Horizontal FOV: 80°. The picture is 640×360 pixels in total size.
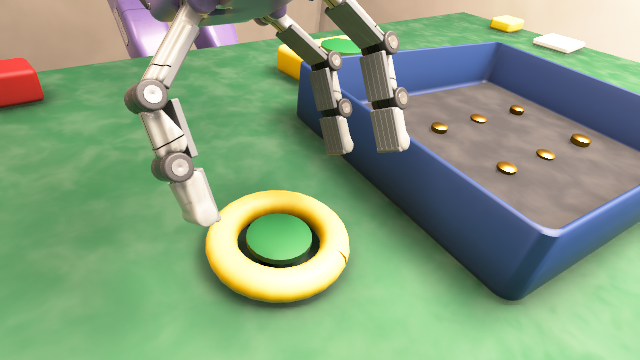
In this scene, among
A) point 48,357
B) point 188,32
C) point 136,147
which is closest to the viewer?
point 188,32

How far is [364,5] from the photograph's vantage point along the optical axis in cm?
255.9

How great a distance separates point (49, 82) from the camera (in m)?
0.508

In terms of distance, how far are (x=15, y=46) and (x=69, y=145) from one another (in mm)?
1831

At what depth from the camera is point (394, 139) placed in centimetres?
25.4

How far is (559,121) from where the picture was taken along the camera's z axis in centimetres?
57.5

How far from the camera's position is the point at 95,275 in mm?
275

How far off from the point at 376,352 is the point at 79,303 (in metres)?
0.200

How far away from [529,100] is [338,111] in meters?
0.484

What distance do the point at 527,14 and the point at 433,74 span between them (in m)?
1.652

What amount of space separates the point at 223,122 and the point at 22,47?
73.23 inches

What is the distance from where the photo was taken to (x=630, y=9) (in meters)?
1.602

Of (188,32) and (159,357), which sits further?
(159,357)

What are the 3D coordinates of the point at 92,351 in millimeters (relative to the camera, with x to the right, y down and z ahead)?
(-137, 103, 231)

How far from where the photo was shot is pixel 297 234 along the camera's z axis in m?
0.303

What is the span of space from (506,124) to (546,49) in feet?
1.868

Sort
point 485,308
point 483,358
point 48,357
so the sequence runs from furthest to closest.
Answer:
point 485,308 > point 483,358 > point 48,357

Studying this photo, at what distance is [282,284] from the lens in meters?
0.261

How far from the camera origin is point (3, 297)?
253 millimetres

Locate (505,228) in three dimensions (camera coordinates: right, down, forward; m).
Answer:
(0.133, 0.035, 0.276)

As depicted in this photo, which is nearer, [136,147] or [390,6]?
[136,147]

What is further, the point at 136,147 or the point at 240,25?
the point at 240,25

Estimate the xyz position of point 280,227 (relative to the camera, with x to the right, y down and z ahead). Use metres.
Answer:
(-0.032, 0.038, 0.307)
